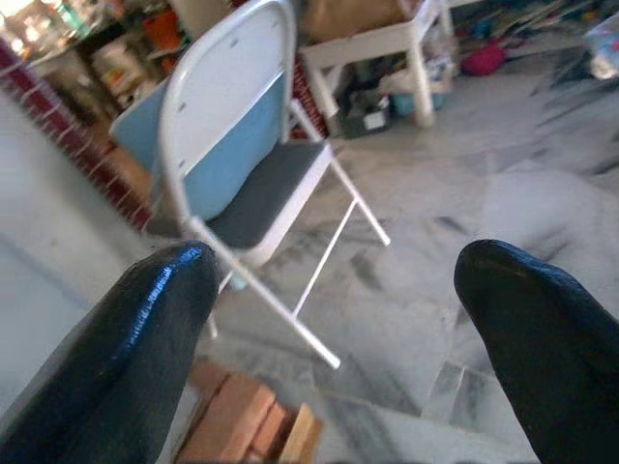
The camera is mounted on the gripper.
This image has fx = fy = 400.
how far between the point at (x=181, y=199) and the point at (x=467, y=393)
Use m. Reply in plain English. About 0.678m, straight-line.
I need the actual distance from the point at (x=335, y=420) to the point at (x=424, y=94), not the on-screen one. Use m. Reply in plain English. Somewhere around 1.167m.
Determine whether the point at (x=181, y=199) or the point at (x=167, y=233) is closer to the camera. Reply in plain English. It looks like the point at (x=181, y=199) is nearer.
